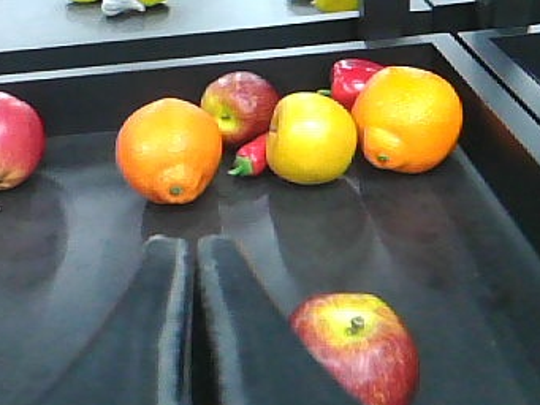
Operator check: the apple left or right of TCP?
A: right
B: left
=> A: right
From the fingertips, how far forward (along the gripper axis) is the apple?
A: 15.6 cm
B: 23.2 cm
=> B: 23.2 cm
